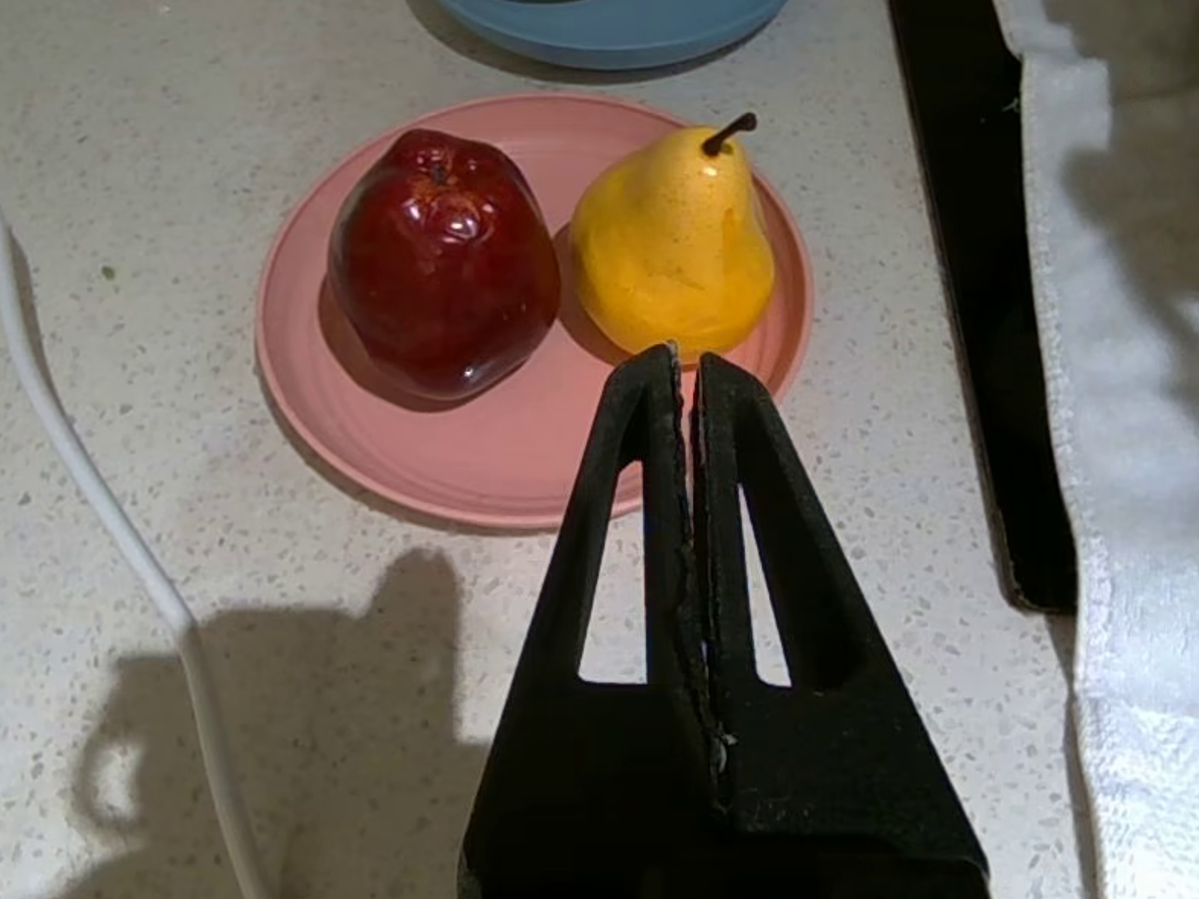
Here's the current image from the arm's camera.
Seen in the photo, is the apple positioned left or right of the pear?
Answer:
Left.
If the robot picked up the pink plate @ (476, 460), would it need to carry it left or right to reach the pear?
Answer:
Right.
Would the gripper, opening to 100 mm, be wide enough for the apple?
Answer:
Yep.
quick one: in the image, would the apple go down or up to get to the pink plate @ (476, 460)?
Answer:
Down.
Is the pear located up or down from the pink plate @ (476, 460), as seen in the picture?
Answer:
Up.
